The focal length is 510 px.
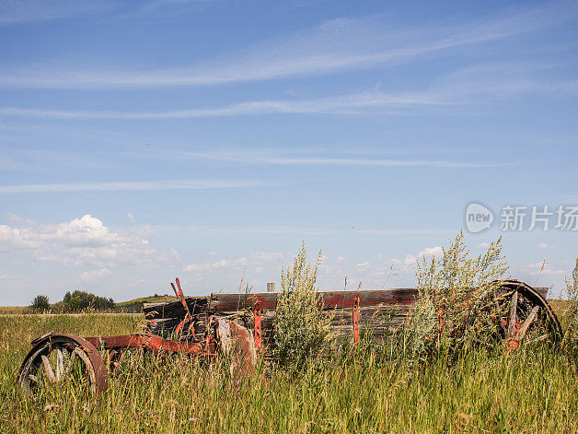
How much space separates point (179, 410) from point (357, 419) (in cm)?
180

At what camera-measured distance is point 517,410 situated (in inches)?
207

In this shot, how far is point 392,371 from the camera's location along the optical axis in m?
6.12

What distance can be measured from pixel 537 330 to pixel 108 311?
1493 cm

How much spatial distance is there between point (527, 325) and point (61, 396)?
6947 mm

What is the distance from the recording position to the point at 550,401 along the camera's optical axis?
18.1 ft

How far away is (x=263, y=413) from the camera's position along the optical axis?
16.5ft

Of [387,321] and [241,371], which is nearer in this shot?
[241,371]

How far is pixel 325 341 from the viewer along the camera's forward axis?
7.27m

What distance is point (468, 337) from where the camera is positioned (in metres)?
7.17

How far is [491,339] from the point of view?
783cm

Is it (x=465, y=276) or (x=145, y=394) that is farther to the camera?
(x=465, y=276)

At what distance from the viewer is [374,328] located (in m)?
8.01

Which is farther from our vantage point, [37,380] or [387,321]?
[387,321]

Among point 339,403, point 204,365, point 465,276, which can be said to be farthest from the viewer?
point 465,276

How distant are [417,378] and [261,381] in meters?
1.80

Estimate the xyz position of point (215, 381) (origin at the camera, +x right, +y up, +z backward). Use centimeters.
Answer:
(-83, -187, -578)

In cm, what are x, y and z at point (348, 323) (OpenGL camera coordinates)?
(97, -174, -818)

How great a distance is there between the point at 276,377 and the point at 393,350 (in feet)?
6.14

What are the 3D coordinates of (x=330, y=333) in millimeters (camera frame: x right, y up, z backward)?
(602, -1669, -7228)

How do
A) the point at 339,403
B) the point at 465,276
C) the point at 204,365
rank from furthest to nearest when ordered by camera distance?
the point at 465,276 → the point at 204,365 → the point at 339,403

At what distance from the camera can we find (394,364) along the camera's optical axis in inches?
260

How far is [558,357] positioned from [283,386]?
4605 millimetres
